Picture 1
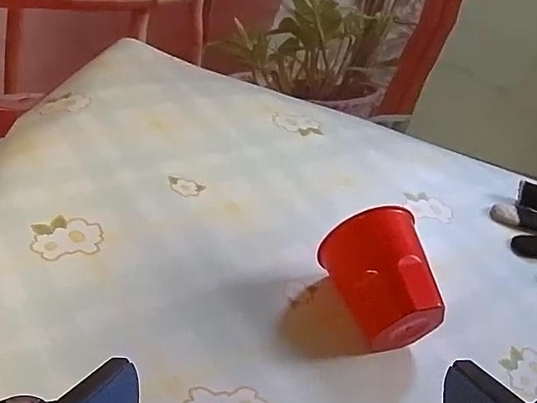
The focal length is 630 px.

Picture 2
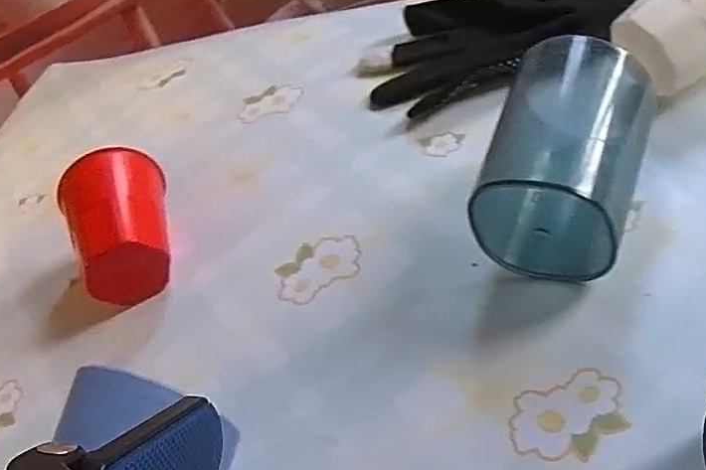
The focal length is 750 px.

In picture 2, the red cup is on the left.
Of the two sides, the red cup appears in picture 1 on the right.
